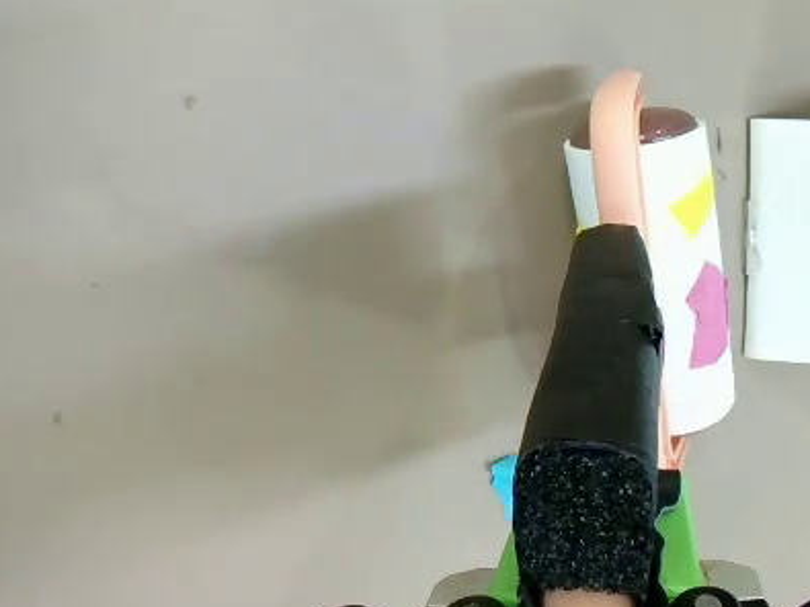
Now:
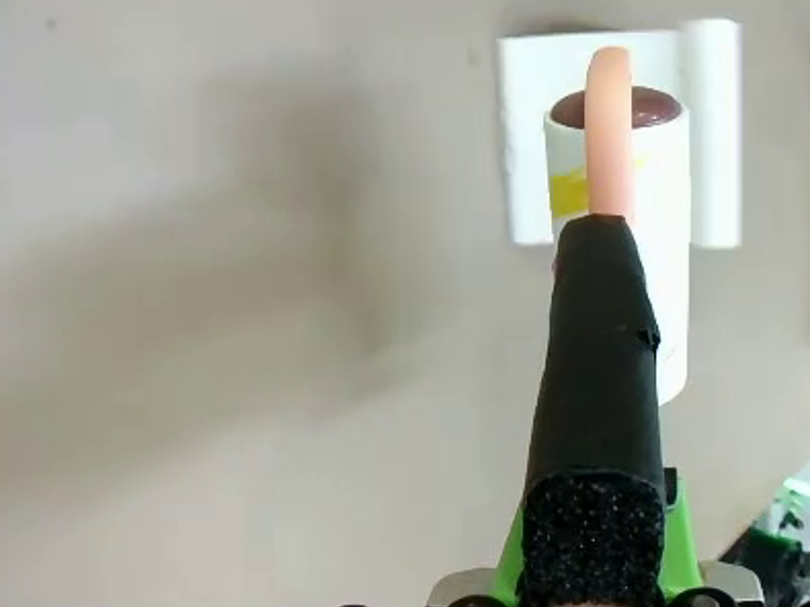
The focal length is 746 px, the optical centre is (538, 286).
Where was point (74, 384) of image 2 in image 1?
[222, 504]
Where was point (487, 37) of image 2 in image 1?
[739, 118]
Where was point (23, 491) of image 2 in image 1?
[157, 603]
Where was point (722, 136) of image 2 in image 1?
out of view
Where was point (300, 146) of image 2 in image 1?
[508, 249]
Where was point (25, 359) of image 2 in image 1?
[165, 477]
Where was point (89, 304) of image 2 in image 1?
[242, 423]
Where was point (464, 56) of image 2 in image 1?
[710, 139]
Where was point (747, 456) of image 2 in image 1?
out of view
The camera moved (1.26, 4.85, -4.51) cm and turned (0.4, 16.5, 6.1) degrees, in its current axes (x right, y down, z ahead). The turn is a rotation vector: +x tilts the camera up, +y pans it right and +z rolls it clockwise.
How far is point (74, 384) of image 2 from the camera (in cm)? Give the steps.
Match in image 1: (222, 504)
Lens distortion: too large to triangulate
Depth by eye ≈ 22.0 cm
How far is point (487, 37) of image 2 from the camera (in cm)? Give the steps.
Match in image 1: (739, 118)
Lens distortion: too large to triangulate
Depth by eye ≈ 34.1 cm
